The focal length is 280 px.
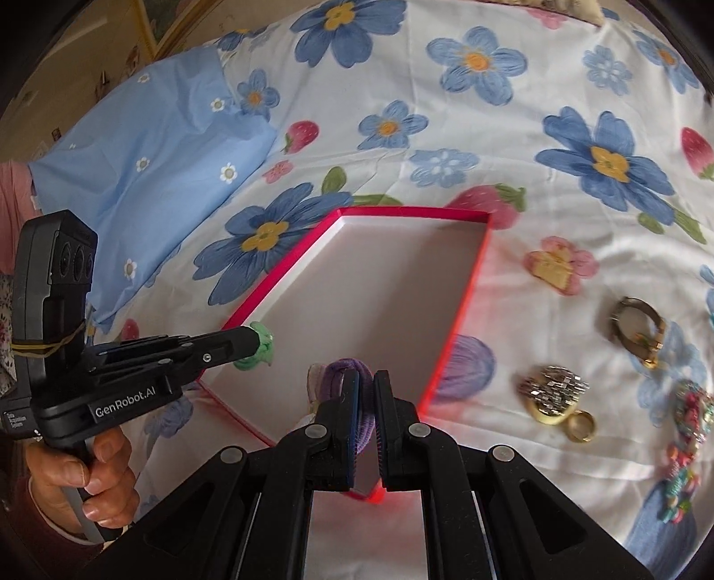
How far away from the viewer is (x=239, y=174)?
1.864 ft

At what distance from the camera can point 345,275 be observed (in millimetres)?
305

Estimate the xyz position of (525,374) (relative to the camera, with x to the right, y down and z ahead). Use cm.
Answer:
(11.7, 4.9, 16.8)

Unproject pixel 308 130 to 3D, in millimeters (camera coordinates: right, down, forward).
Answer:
(-131, -426, 563)

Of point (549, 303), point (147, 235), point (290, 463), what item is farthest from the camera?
point (147, 235)

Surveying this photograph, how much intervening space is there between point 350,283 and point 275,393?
13.8cm

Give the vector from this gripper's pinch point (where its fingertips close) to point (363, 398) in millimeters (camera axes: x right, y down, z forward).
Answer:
(0, 4, -14)

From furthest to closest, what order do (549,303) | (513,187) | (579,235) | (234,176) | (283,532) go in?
1. (234,176)
2. (513,187)
3. (579,235)
4. (549,303)
5. (283,532)

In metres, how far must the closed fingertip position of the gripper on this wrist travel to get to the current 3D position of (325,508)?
0.09

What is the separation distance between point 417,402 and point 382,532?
9.1 centimetres

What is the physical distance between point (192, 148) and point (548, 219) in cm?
78.3

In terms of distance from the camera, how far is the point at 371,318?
0.815ft

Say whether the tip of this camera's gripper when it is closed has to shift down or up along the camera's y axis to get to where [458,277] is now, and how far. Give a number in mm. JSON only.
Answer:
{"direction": "up", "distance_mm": 64}

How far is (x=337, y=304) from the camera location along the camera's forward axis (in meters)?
0.28

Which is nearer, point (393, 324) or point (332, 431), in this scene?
point (332, 431)

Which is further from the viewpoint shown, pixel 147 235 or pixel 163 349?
pixel 147 235

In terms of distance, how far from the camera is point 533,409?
0.15 metres

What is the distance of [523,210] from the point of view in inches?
10.93

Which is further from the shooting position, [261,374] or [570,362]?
[261,374]

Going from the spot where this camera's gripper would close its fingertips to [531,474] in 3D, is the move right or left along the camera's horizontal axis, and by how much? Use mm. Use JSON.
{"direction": "right", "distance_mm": 47}

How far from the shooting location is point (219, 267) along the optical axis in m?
0.40

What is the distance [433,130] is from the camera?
424 mm

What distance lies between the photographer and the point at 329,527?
0.12 m

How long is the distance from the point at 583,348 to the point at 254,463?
0.23 m

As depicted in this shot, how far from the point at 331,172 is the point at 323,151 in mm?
109

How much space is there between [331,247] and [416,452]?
305 millimetres

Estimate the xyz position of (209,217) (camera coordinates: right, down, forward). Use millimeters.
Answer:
(-351, -203, 537)
